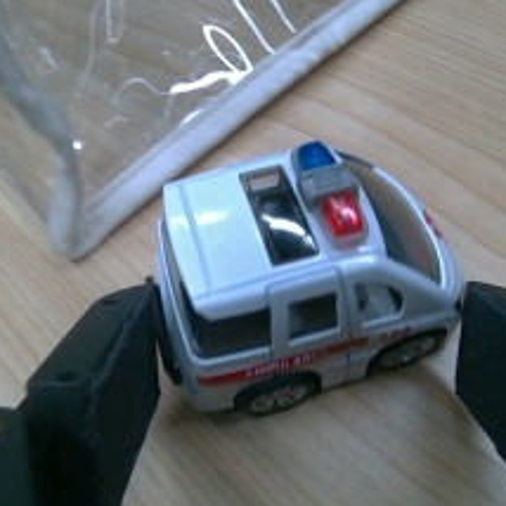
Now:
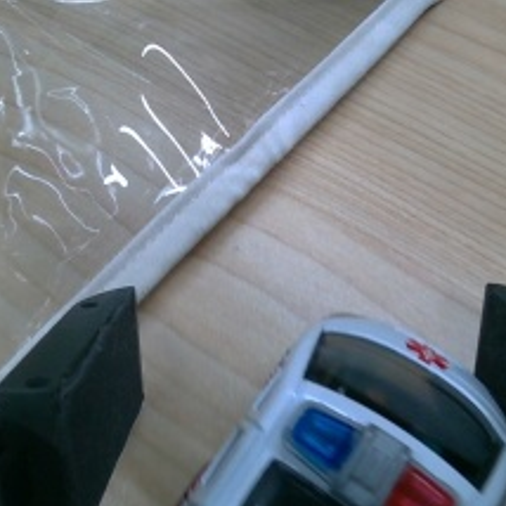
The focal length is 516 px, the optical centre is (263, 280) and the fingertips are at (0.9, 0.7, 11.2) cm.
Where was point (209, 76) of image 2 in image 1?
out of view
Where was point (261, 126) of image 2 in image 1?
[319, 25]
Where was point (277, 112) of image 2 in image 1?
[334, 16]
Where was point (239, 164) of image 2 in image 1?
[303, 49]
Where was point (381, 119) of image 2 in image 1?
[419, 29]
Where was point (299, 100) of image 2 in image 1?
[352, 8]
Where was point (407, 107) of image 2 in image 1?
[441, 21]
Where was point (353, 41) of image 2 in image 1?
out of view
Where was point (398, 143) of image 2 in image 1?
[432, 44]
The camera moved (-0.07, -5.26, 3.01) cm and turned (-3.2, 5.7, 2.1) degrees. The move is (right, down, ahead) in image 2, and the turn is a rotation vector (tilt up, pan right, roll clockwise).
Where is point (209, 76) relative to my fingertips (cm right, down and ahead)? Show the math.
Match in image 1: out of view, so can't triangulate
Depth by eye ≈ 15.1 cm
Right of the camera = (x - centre x) × depth / focal length = (209 - 263) × 15.1 / 516 = -1.6 cm
Down from the camera = (y - centre y) × depth / focal length = (76 - 280) × 15.1 / 516 = -6.0 cm
Offset = (right, down, depth) - fingertips = (-1.6, -6.0, 15.1) - (0.9, 0.7, 11.2) = (-2.5, -6.7, 3.9) cm
Would the fingertips close on that exact spot? no
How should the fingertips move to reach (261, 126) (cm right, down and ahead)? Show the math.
Match in image 1: (319, 25)
Lens distortion: small
Without the rotation = (319, 25) rotated by (3.2, -5.7, -2.1) degrees = (258, -12)
Disparity in y = -12 - 126 = -138 px
Pixels from centre = -12 - 280 = -292 px
Depth = (focal length × move down - pixels from centre × move ahead) / disparity = (516 × (-5.26) - (-292) × 3.01) / (-138) = (-2714.16 - (-878.92)) / (-138) = -1835.24 / (-138) = 13.3 cm
Right of the camera = (x - centre x) × depth / focal length = (261 - 263) × 13.3 / 516 = -0.1 cm
Down from the camera = (y - centre y) × depth / focal length = (126 - 280) × 13.3 / 516 = -4.0 cm
Offset = (right, down, depth) - fingertips = (-0.1, -4.0, 13.3) - (0.9, 0.7, 11.2) = (-1.0, -4.7, 2.1) cm
Would the fingertips close on that exact spot? no
